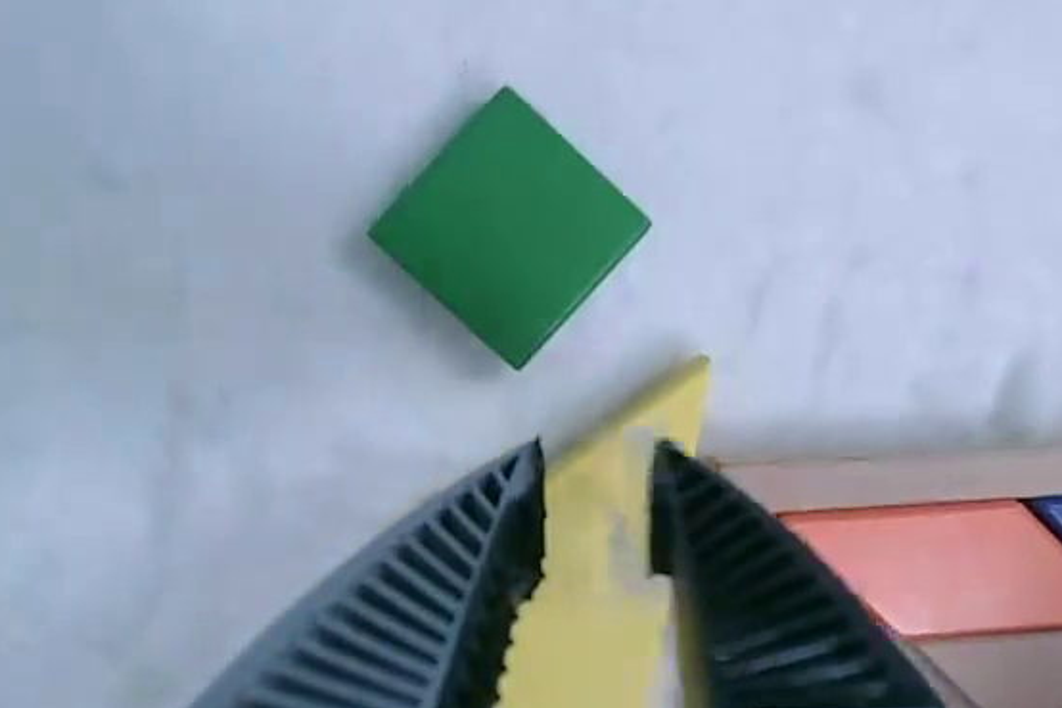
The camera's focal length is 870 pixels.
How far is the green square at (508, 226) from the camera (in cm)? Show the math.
Real size ~ 3.5 cm
Opposite edges: (434, 156), (585, 298)
Size in the image = sqrt((585 - 434)**2 + (298 - 156)**2) = 207 px
Distance from the camera = focal length * real size / size in the image = 870 * 3.5 / 207 = 14.7 cm
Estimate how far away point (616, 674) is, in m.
0.152
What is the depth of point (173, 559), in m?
0.150
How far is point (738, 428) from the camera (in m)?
0.159
